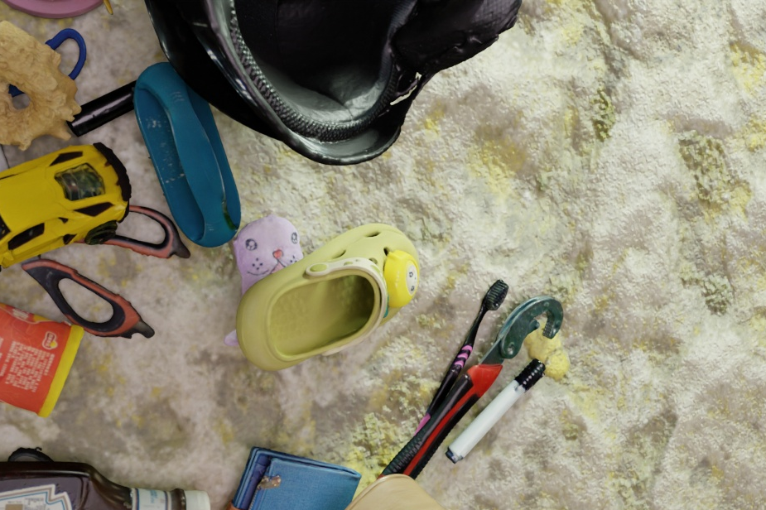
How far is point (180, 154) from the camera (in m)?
0.542
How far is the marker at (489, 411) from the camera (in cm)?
72.9
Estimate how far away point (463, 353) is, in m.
0.703
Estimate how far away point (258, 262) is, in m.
0.605
